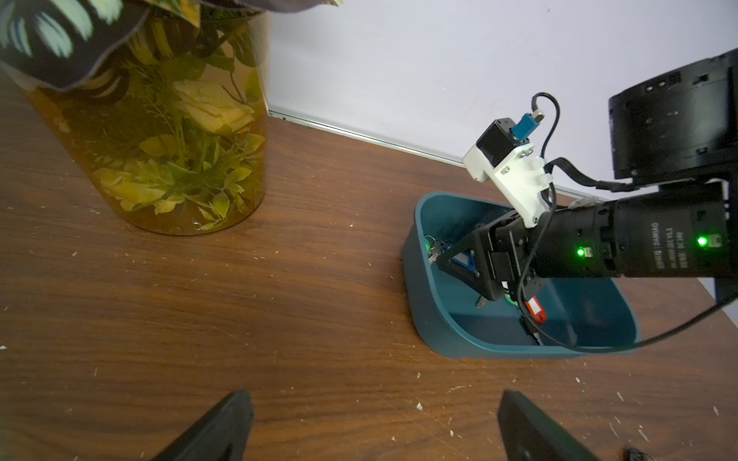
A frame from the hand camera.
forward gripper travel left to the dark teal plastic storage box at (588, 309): 0.190 m
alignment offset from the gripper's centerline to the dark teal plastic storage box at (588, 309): right 0.270 m / down 0.118 m
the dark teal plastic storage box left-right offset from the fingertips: right 0.270 m
